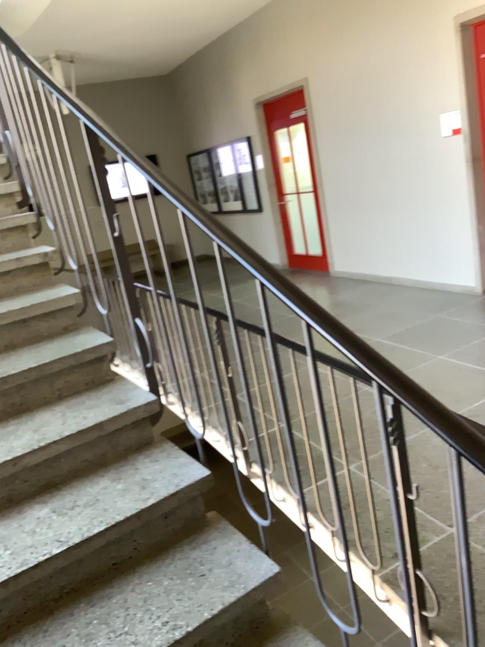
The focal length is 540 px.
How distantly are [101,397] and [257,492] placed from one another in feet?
4.77

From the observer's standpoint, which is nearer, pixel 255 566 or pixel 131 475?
pixel 255 566

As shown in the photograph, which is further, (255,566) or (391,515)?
(391,515)

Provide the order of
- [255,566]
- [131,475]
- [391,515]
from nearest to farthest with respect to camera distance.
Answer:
[255,566], [131,475], [391,515]

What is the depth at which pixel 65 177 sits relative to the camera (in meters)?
2.01

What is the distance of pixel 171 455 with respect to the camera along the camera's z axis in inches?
68.8

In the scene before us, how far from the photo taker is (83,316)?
7.45ft

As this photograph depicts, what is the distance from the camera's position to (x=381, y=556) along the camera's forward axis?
1.98 metres

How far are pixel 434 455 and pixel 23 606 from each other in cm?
194

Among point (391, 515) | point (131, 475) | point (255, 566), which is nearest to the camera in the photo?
point (255, 566)

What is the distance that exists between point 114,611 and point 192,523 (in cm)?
34

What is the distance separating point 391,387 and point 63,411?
126 centimetres

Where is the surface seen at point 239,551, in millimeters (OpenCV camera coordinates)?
(-4, 630, 1458)

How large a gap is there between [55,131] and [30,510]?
51.2 inches

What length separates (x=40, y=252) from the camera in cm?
249

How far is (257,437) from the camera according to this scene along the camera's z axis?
3.19m

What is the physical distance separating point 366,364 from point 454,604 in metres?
1.18

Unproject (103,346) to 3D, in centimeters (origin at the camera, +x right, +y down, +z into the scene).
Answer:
(-52, 11, 204)

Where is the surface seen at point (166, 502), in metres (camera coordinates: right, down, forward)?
(-0.21, 0.53, 1.53)

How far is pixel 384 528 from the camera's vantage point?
1.98 metres

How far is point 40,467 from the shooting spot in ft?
5.42

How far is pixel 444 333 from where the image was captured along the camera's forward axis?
4328mm
